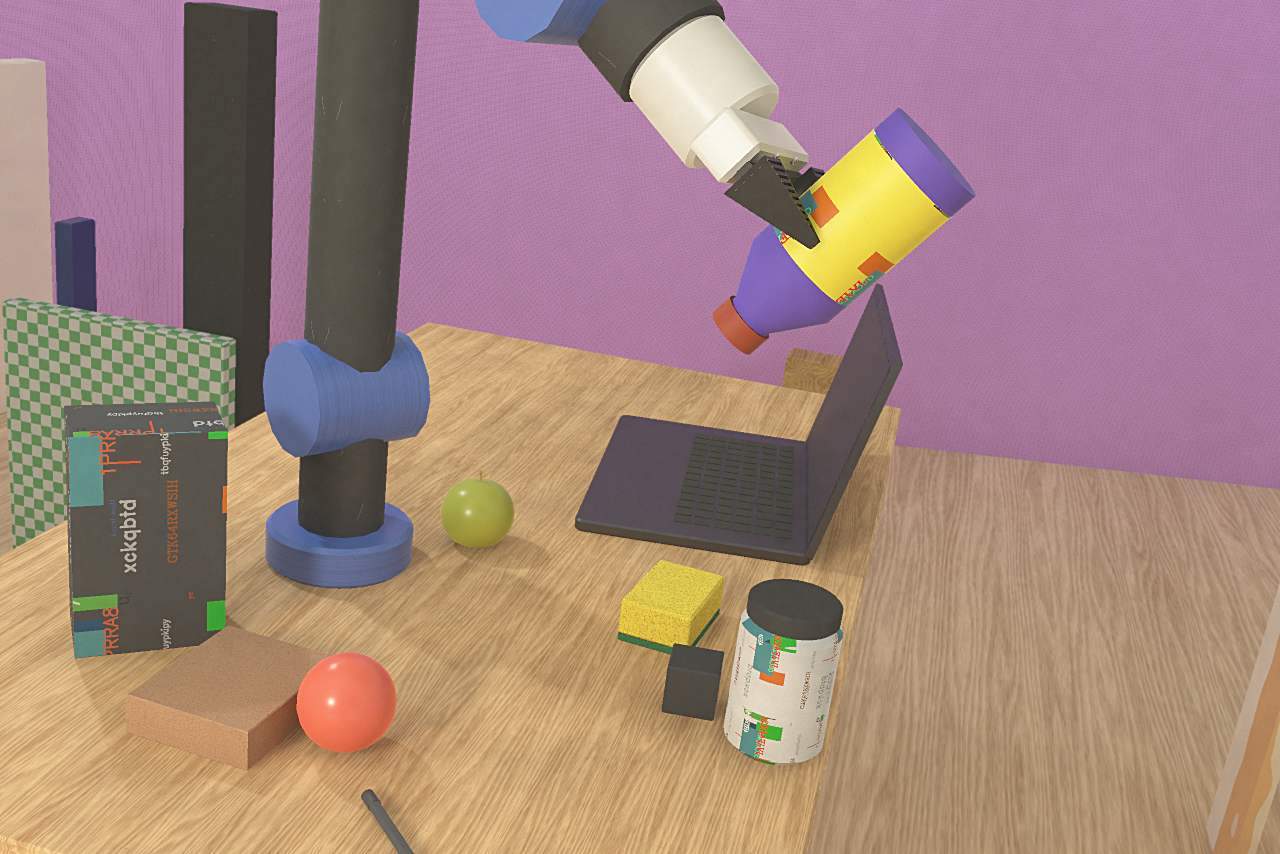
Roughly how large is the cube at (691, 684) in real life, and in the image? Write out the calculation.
Real size ≈ 4.9 cm
Endpoints: (686, 716), (698, 647)
Apparent size = sqrt((698 - 686)^2 + (716 - 647)^2) = 70 px
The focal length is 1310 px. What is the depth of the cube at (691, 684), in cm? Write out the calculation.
Depth = focal length * real size / apparent size = 1310 * 4.9 / 70 = 91.7 cm
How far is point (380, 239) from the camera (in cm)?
98.7
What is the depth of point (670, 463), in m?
1.377
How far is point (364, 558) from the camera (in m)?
1.046
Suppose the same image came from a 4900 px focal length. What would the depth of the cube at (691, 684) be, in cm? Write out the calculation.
Depth = focal length * real size / apparent size = 4900 * 4.9 / 70 = 343.0 cm
